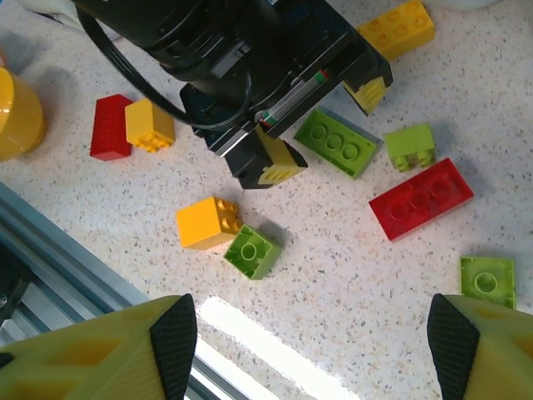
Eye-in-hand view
1. Told to pick the object farther left in the photo, which should the robot choose: the red lego located at x=421, y=198 or the long green lego located at x=336, y=142?
The long green lego.
2. If this photo were flipped vertically, which side of the long green lego located at x=336, y=142 would the red lego located at x=421, y=198 appear on, left or right?
Right.
